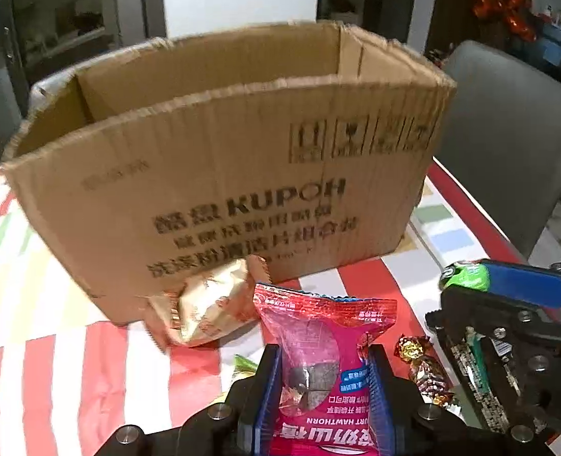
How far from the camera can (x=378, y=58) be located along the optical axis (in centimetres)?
20.1

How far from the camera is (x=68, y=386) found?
0.563 feet

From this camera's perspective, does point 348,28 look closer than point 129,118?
No

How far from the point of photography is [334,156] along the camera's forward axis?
15.2 cm

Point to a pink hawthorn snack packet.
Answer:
(322,335)

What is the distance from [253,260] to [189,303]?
4.2 centimetres

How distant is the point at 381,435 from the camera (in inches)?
2.79

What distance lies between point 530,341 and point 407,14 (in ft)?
9.522

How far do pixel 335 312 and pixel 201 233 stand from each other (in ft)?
0.280

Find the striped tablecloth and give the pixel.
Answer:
(47, 376)

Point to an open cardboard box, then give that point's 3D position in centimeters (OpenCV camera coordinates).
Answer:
(235, 171), at (-2.1, -2.6, 14.3)

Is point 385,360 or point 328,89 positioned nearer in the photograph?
point 385,360

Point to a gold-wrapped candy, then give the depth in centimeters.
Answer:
(422, 360), 16.3 centimeters

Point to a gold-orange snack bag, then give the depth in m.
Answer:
(210, 304), 0.160 m

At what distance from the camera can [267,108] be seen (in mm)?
123

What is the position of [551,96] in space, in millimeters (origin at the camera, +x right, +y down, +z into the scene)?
(502, -287, 400)

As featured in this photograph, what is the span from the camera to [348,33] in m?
0.223

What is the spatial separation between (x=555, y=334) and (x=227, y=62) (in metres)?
0.271

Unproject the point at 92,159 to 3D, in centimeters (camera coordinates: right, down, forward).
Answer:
(-8.0, -3.1, 11.3)

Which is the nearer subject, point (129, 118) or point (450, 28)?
point (129, 118)

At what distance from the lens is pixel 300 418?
95mm

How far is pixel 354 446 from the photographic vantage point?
0.268ft
